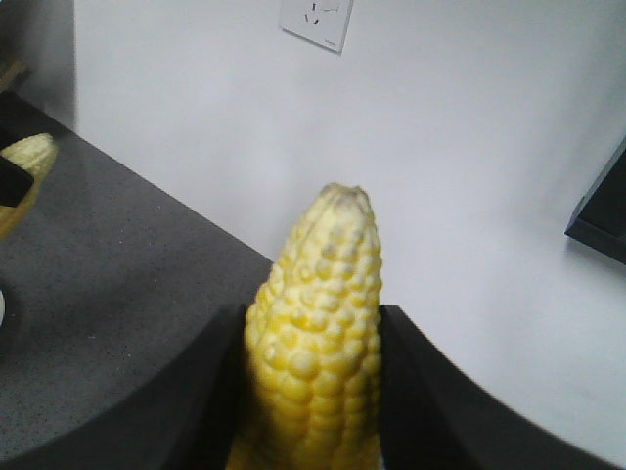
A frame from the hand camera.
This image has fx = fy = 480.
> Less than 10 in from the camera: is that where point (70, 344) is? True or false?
False.
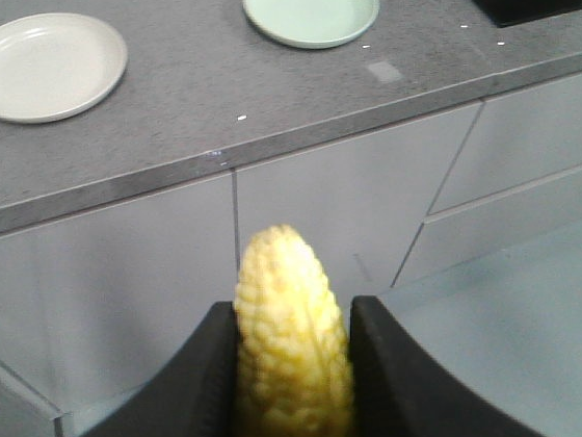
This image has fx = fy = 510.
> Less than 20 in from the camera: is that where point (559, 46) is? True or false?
False.
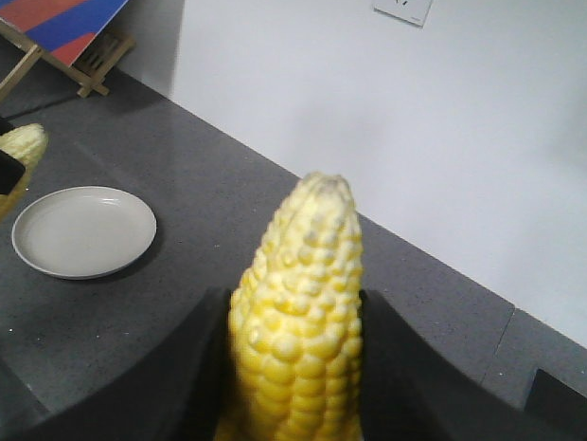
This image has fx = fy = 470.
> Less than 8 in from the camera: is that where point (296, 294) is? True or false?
True.
